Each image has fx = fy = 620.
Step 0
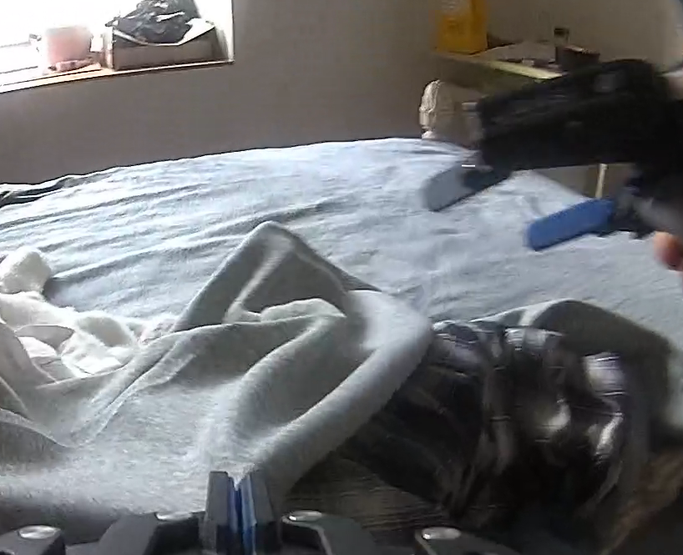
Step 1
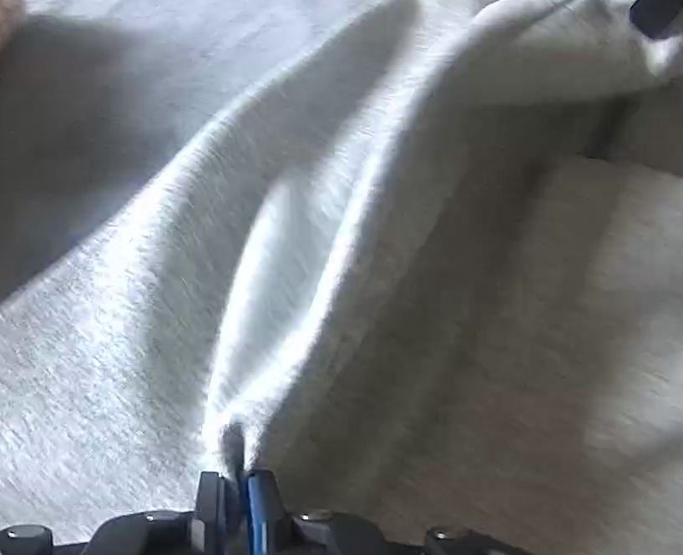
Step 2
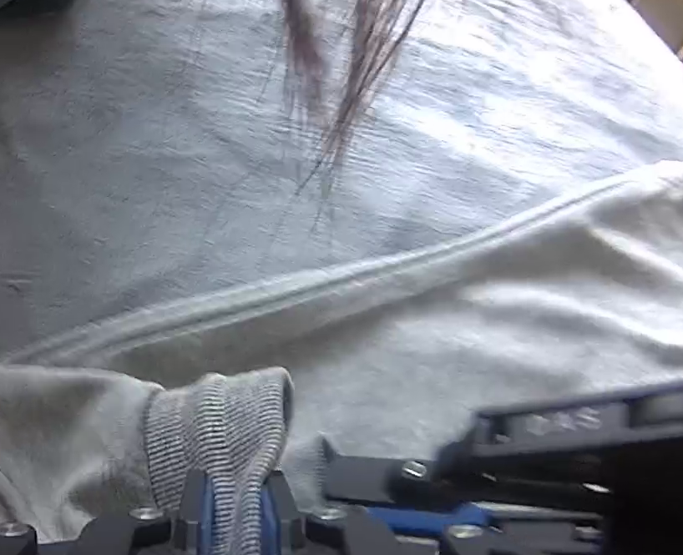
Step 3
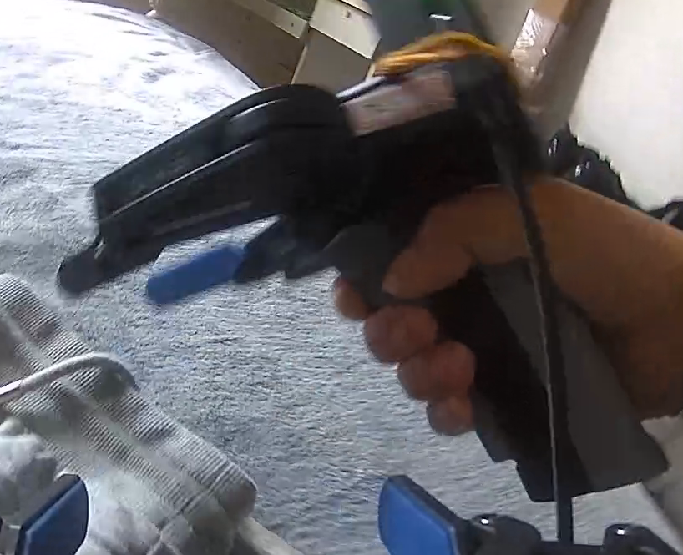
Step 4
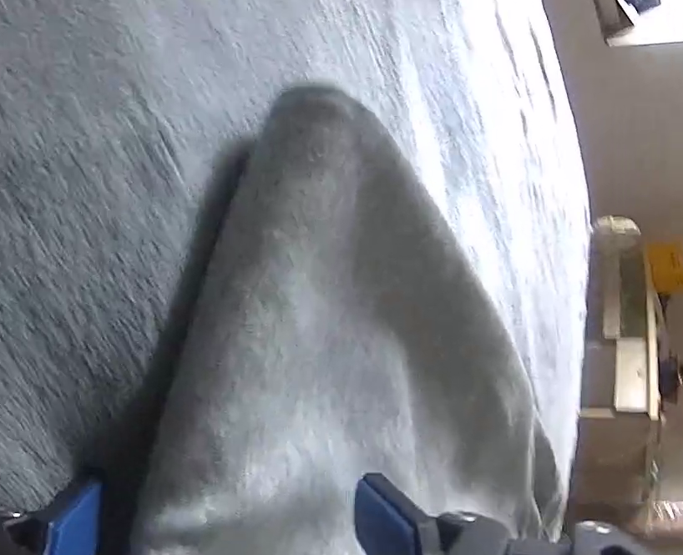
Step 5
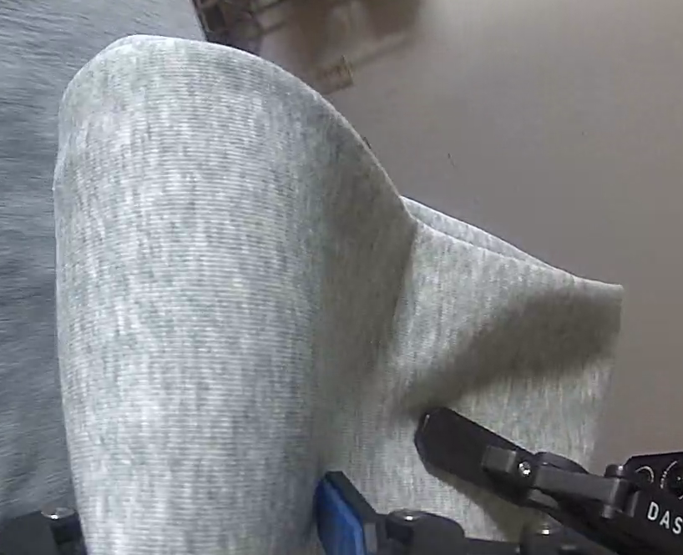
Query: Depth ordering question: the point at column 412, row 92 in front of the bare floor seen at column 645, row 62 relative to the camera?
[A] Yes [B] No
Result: B
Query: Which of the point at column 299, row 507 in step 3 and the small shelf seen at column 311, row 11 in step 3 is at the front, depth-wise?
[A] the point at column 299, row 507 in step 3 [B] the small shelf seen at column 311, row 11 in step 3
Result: A
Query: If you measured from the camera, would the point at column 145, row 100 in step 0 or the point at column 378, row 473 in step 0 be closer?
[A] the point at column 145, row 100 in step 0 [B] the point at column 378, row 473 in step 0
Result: B
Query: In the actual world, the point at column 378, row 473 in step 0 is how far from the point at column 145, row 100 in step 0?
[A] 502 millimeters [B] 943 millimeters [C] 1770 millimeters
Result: C
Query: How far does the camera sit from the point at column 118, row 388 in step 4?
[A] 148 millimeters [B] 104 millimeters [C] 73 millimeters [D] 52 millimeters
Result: A
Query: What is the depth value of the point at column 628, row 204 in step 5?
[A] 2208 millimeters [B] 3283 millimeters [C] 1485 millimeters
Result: C
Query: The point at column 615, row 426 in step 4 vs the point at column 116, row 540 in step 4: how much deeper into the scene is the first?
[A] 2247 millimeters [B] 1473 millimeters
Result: B
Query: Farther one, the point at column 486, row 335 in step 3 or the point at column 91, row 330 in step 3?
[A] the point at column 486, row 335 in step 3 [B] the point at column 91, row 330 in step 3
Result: B
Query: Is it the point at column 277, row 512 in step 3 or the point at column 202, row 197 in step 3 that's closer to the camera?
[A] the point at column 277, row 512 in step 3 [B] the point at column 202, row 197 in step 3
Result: B
